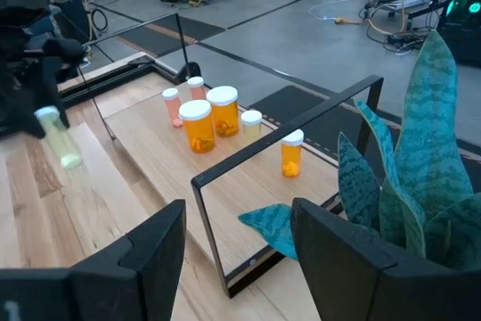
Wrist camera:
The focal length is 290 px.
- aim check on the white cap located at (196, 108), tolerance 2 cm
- No.
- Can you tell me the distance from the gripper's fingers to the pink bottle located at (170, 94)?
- Around 37.2 cm.
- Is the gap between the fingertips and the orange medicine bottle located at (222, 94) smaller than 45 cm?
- Yes.
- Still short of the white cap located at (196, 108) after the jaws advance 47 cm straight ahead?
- No.
